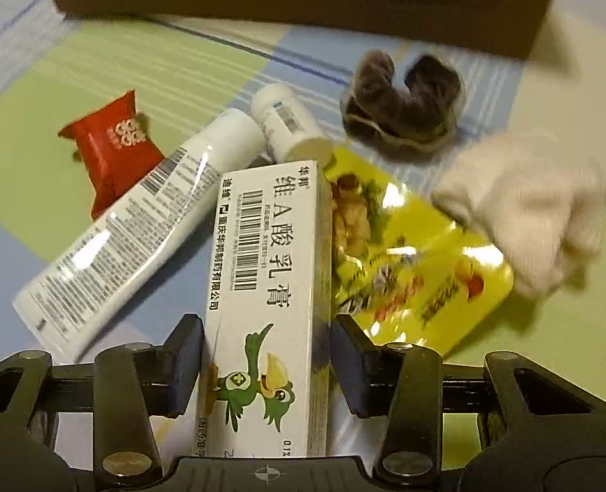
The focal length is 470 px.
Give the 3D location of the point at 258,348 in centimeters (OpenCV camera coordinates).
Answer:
(-1.2, 2.9, 13.2)

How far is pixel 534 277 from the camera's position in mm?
164

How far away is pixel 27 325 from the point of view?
188 millimetres

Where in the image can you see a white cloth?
[530,210]

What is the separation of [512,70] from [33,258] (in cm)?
29.7

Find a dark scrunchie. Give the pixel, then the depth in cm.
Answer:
[402,101], 21.6 cm

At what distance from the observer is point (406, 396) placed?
0.260 ft

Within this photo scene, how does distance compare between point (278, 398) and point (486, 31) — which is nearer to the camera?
point (278, 398)

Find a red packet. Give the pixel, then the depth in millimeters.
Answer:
[114,146], 209 millimeters

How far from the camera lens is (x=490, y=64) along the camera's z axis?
27.2 centimetres

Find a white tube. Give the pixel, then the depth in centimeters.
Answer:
(132, 222), 20.2 centimeters

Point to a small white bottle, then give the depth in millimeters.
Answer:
[289, 124], 215 millimeters

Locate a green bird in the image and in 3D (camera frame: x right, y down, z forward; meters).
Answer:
(242, 384), at (-0.016, 0.039, 0.129)

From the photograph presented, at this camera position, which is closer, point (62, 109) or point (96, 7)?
point (62, 109)

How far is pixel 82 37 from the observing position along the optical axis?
0.936 feet

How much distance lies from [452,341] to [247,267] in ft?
0.294

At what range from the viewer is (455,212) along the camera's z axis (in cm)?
20.7

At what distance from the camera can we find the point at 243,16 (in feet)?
0.928

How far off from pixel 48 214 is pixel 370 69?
7.01 inches

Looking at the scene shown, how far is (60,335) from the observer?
0.599 feet

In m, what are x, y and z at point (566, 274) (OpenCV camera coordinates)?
(0.117, 0.014, 0.191)

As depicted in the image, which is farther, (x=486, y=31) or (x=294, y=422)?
(x=486, y=31)
